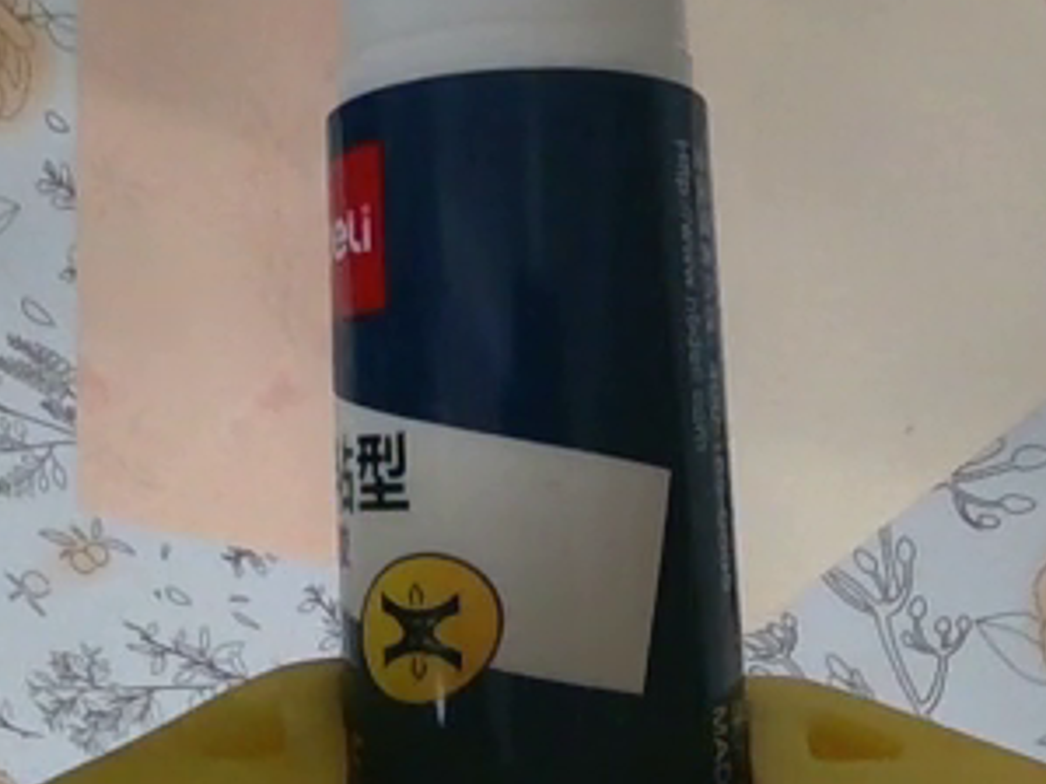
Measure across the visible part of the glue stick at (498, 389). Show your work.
Actual size ≈ 2.3 cm
Edge pixels: (338, 395), (722, 383)
Apparent size = √((722 − 338)² + (395 − 383)²) = 384 px
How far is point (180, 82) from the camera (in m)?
0.229
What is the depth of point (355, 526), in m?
0.080
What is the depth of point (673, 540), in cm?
7.6
